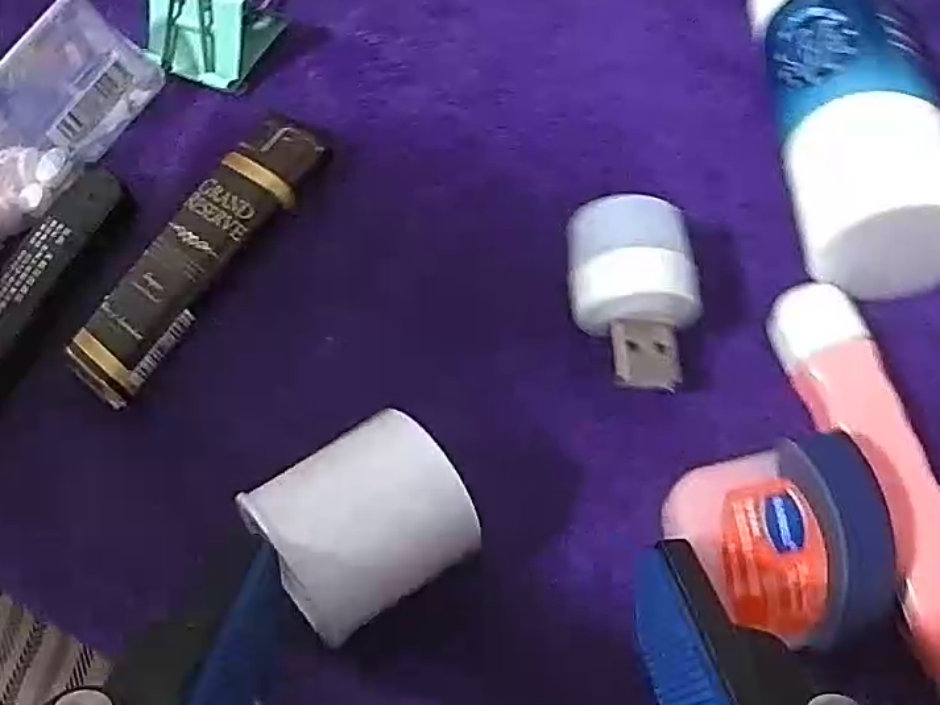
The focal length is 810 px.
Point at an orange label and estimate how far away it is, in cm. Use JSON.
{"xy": [774, 547], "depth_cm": 11.9}
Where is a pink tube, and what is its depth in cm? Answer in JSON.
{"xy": [893, 481], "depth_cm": 12.6}
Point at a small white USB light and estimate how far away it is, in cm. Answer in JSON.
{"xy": [636, 277], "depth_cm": 14.2}
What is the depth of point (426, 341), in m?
0.17
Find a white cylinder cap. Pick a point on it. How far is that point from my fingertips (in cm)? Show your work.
Where the fingertips would meet: pixel (466, 572), depth ≈ 12.9 cm
White cylinder cap: pixel (372, 521), depth ≈ 12.7 cm
Ahead = object depth − fingertip depth = 12.7 − 12.9 = -0.2 cm
Right of the fingertips ≈ -1.5 cm
Down from the fingertips ≈ -0.9 cm
Distance = √(ahead² + right² + down²) = √((-0.2)² + (-1.5)² + (-0.9)²) = 1.8 cm
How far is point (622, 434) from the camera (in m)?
0.15
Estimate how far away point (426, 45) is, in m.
0.21
